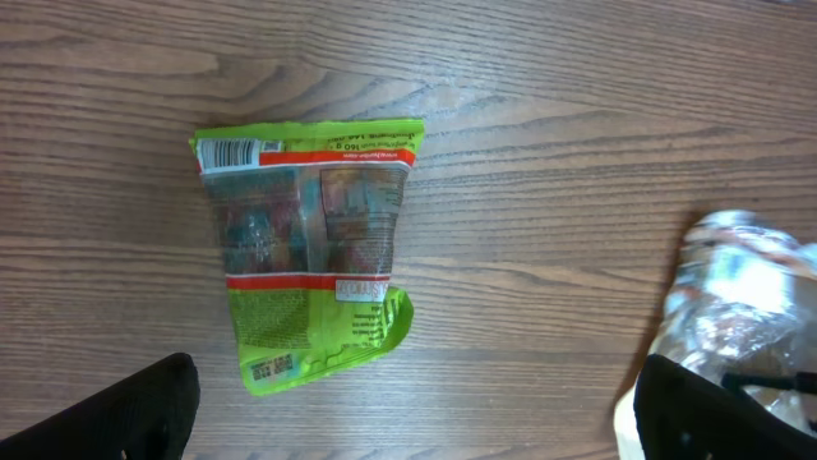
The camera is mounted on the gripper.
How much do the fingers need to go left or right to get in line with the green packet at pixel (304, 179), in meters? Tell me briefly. It's 0.062 m to the left.
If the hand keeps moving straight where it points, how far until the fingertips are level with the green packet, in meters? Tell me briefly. The green packet is 0.162 m ahead.
